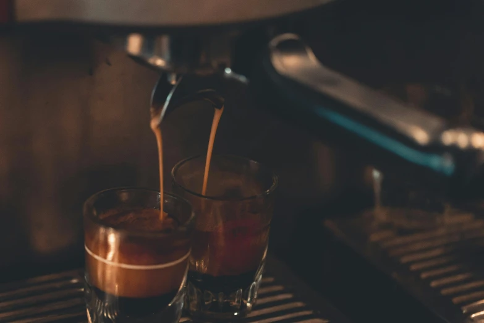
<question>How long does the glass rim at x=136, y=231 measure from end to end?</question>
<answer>Around 0.05 metres.</answer>
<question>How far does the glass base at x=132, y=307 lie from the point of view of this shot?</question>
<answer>Around 0.42 metres.</answer>
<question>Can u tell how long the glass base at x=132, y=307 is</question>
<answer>Around 0.04 metres.</answer>
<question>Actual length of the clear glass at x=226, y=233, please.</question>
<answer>Around 0.08 metres.</answer>
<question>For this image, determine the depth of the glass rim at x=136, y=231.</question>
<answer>Around 0.41 metres.</answer>
